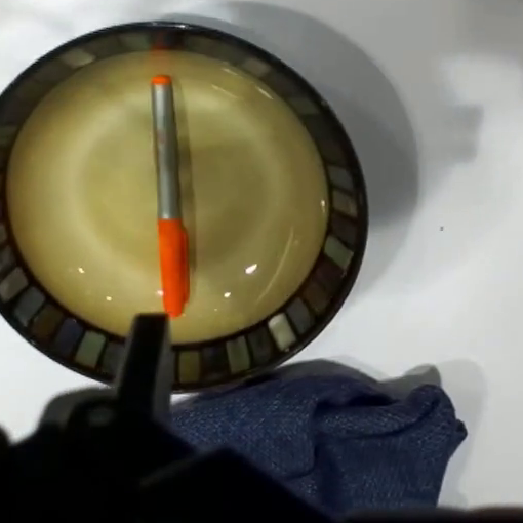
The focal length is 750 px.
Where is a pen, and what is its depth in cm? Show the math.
Position in the image: (168, 163)
Opposite edges: (166, 75), (176, 316)
Apparent span = sqrt((176 - 166)**2 + (316 - 75)**2) = 241 px
Actual span ~ 13.8 cm
Distance = focal length * actual span / apparent span = 750 * 13.8 / 241 = 42.9 cm
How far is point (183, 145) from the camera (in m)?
0.405
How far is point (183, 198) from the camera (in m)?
0.420
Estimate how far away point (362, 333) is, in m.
0.469
